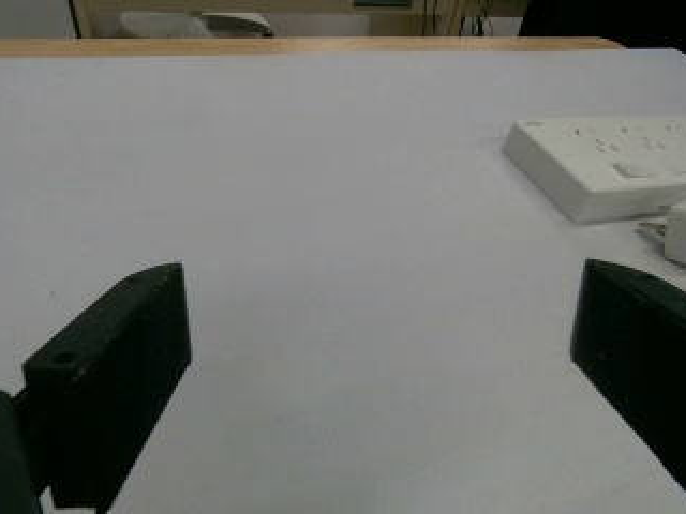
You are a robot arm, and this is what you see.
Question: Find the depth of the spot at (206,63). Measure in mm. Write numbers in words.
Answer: Three hundred eighty-four millimetres.

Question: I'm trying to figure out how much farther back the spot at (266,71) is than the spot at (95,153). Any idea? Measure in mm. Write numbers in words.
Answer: One hundred fifteen millimetres.

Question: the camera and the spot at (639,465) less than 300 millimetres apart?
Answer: Yes.

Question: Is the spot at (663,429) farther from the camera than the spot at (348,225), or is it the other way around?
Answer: The spot at (348,225).

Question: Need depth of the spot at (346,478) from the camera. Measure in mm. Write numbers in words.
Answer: One hundred sixty-one millimetres.

